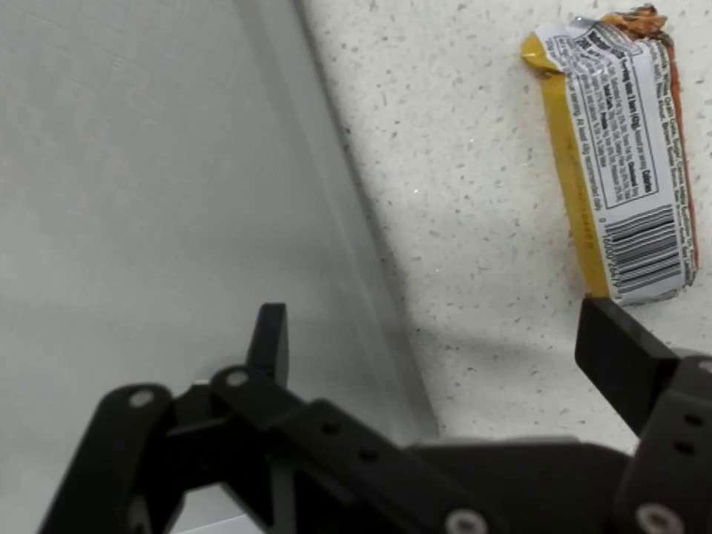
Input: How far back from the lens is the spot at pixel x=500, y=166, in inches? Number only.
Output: 8.8
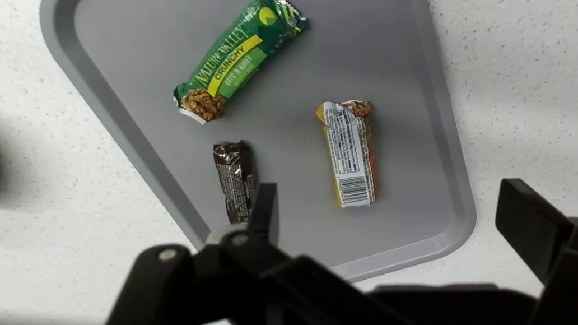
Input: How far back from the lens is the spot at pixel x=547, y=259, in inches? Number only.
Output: 4.8
